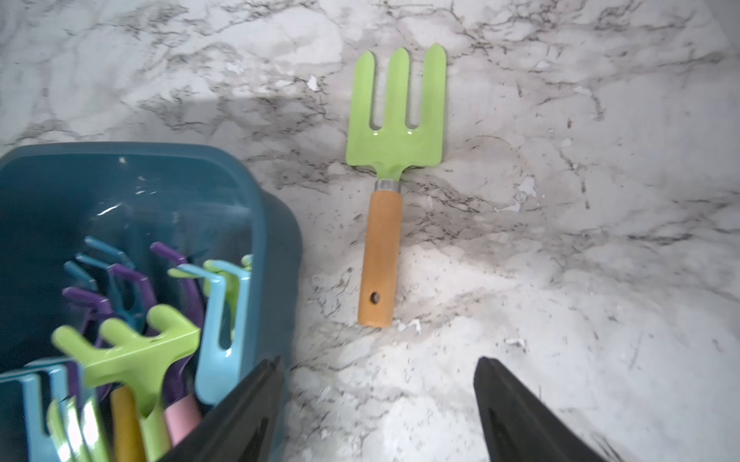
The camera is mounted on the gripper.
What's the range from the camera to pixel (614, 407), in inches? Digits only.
5.7

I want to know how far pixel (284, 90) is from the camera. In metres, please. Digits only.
0.221

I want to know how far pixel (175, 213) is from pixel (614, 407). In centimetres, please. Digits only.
33.2

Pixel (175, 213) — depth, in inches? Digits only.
8.7

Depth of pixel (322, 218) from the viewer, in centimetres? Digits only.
20.0

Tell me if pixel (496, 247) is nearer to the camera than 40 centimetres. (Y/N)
Y

